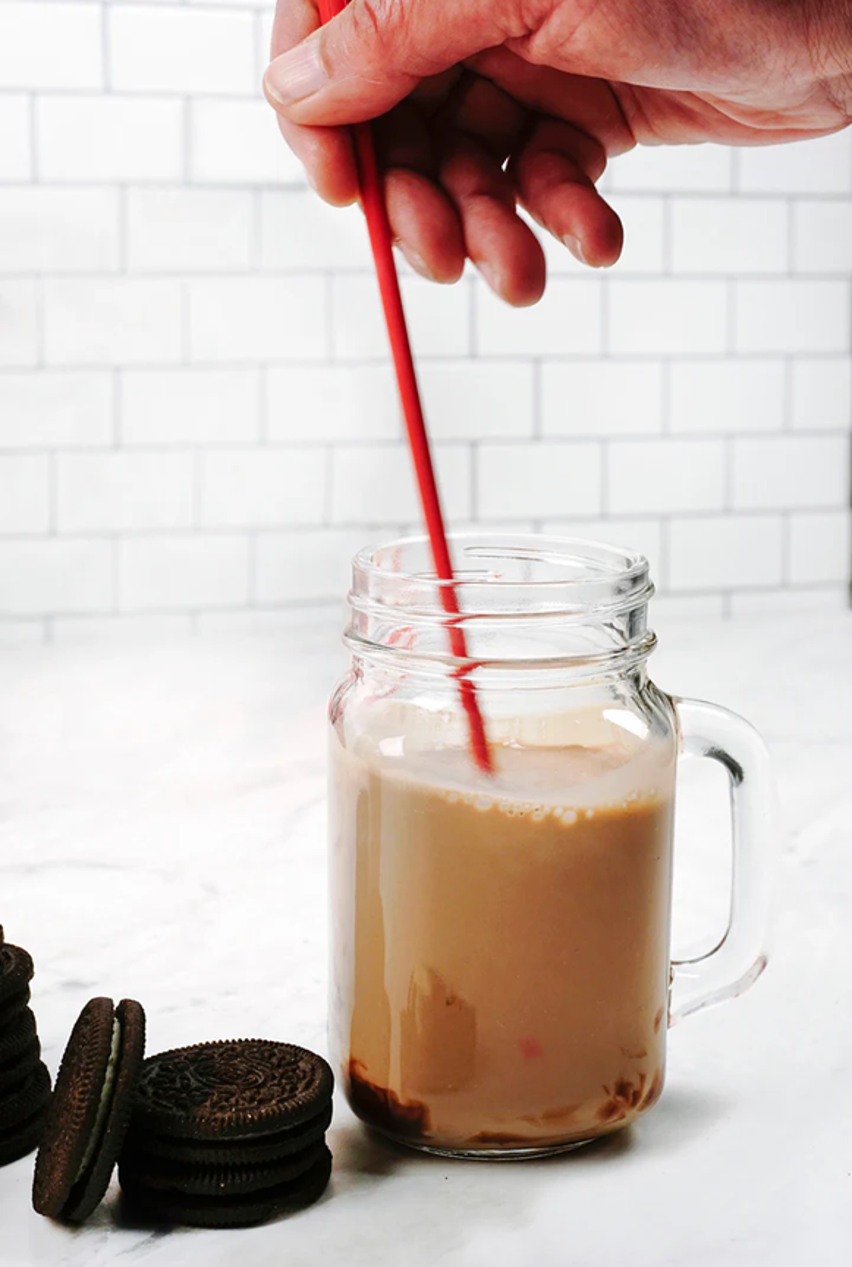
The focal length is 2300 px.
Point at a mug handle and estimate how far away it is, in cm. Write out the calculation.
Location: (748, 857)
Opposite edges: (722, 1000), (736, 716)
Span in pixels = √((736 − 722)² + (1000 − 716)²) = 284 px
Real span ≈ 6.3 cm
Distance from the camera = focal length × real span ÷ span in pixels = 2300 × 6.3 ÷ 284 = 51.0 cm
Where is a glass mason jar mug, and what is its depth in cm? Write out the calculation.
Location: (519, 848)
Opposite edges: (519, 540), (519, 1156)
Span in pixels = 1156 − 540 = 616 px
Real span ≈ 12.9 cm
Distance from the camera = focal length × real span ÷ span in pixels = 2300 × 12.9 ÷ 616 = 48.2 cm
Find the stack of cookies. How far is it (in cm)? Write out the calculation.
Location: (228, 1134)
Opposite edges: (119, 1176), (332, 1090)
Span in pixels = √((332 − 119)² + (1176 − 1090)²) = 230 px
Real span ≈ 4.6 cm
Distance from the camera = focal length × real span ÷ span in pixels = 2300 × 4.6 ÷ 230 = 46.0 cm
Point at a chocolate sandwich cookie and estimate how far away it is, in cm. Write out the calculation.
Location: (88, 1110)
Opposite edges: (59, 1216), (123, 999)
Span in pixels = √((123 − 59)² + (1216 − 999)²) = 226 px
Real span ≈ 4.5 cm
Distance from the camera = focal length × real span ÷ span in pixels = 2300 × 4.5 ÷ 226 = 45.8 cm
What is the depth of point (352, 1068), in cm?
49.6
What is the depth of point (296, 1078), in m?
0.47
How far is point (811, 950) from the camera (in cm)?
61.3
